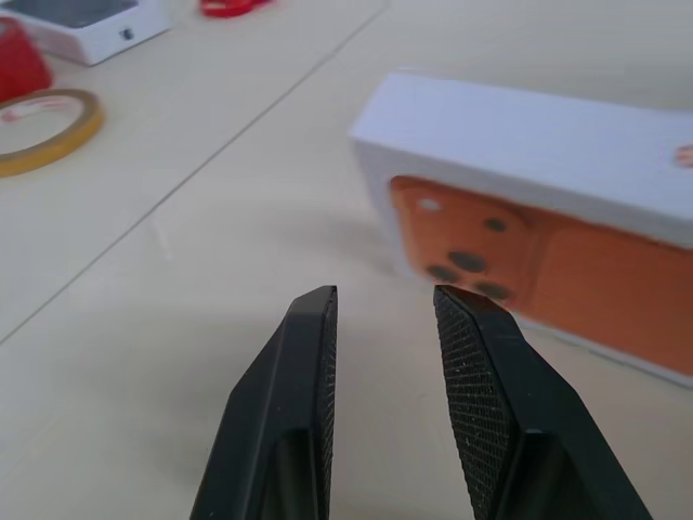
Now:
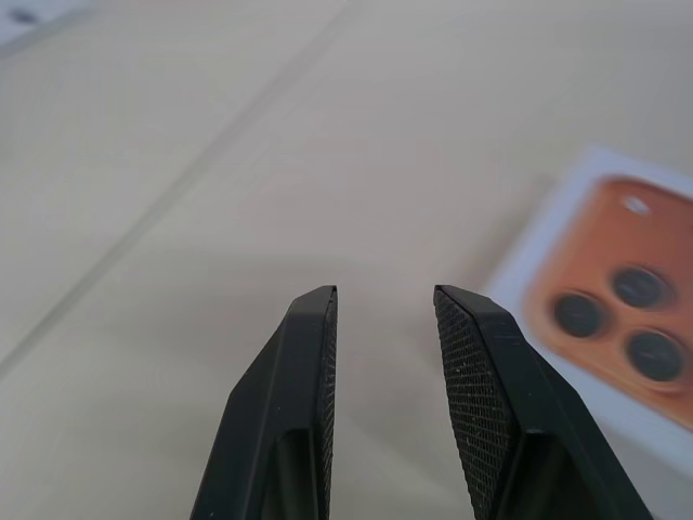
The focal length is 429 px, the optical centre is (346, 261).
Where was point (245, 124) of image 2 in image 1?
[289, 83]
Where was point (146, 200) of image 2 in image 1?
[222, 129]
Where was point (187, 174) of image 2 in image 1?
[249, 114]
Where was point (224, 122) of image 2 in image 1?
[273, 83]
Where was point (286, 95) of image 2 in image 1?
[318, 65]
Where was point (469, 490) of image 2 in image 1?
on the gripper
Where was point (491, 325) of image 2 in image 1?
on the gripper
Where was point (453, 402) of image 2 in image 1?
on the gripper
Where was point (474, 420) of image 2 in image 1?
on the gripper
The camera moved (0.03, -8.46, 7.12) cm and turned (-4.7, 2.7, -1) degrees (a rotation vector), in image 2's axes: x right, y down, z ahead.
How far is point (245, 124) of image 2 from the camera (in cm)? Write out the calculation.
Same point in image 1: (289, 83)
Lens distortion: small
Corrected for the turn = (289, 83) rotated by (4.7, -2.7, 1) degrees = (269, 37)
Shift in y = 37 - 124 = -87 px
Pixels from centre = 37 - 261 = -224 px
Depth = (focal length × move down - pixels from centre × move ahead) / shift = (429 × (-8.46) - (-224) × 7.12) / (-87) = (-3629.34 - (-1594.88)) / (-87) = -2034.46 / (-87) = 23.4 cm
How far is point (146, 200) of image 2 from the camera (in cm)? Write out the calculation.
Same point in image 1: (222, 129)
Lens distortion: small
Corrected for the turn = (222, 129) rotated by (4.7, -2.7, 1) degrees = (198, 85)
Shift in y = 85 - 200 = -115 px
Pixels from centre = 85 - 261 = -176 px
Depth = (focal length × move down - pixels from centre × move ahead) / shift = (429 × (-8.46) - (-176) × 7.12) / (-115) = (-3629.34 - (-1253.12)) / (-115) = -2376.22 / (-115) = 20.7 cm
